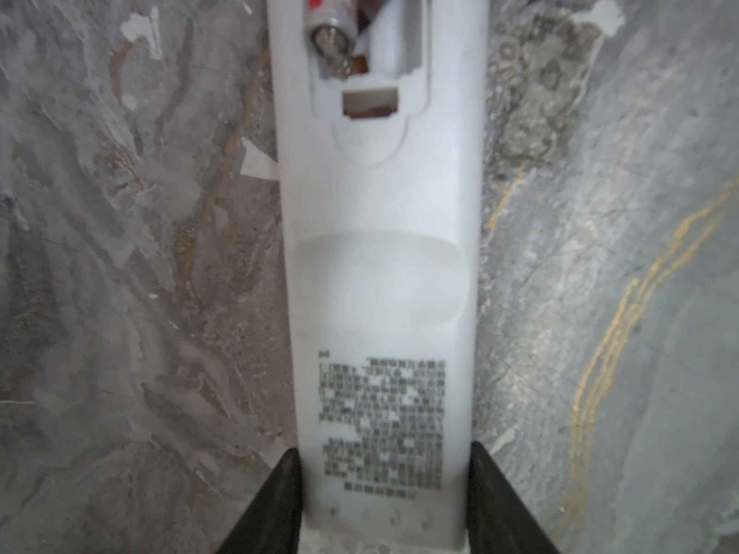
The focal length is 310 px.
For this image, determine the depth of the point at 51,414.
139 millimetres.
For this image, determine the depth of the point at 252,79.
92 millimetres.
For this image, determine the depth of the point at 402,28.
64 millimetres.
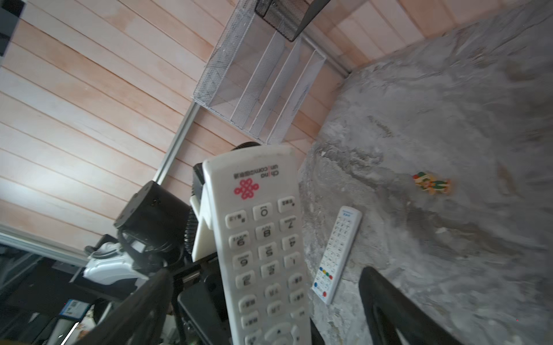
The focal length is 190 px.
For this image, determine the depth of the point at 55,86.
575 millimetres.
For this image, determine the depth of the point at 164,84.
641 millimetres.
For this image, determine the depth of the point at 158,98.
644 millimetres.
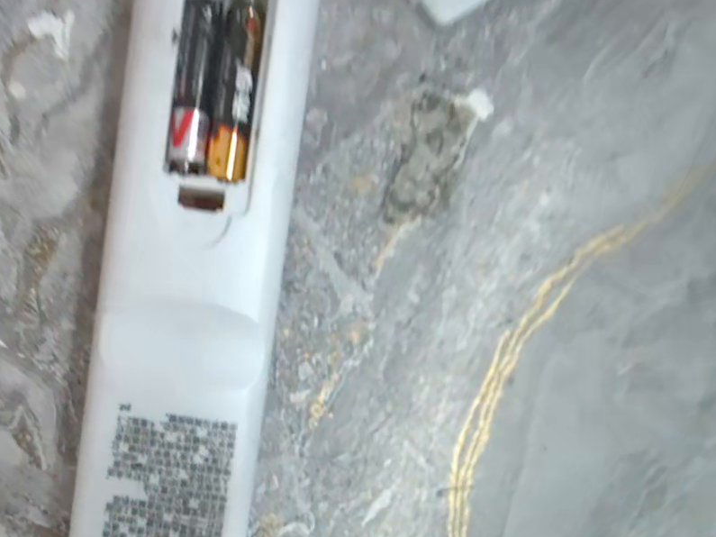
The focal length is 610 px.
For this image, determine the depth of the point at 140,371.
150 millimetres.
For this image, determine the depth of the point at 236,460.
156 millimetres.
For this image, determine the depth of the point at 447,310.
193 millimetres.
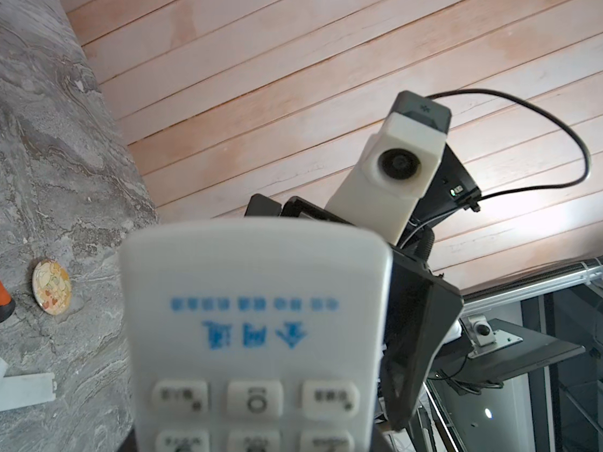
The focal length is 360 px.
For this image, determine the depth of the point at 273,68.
698 millimetres.
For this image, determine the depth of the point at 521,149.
813 millimetres.
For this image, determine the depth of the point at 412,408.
177 millimetres.
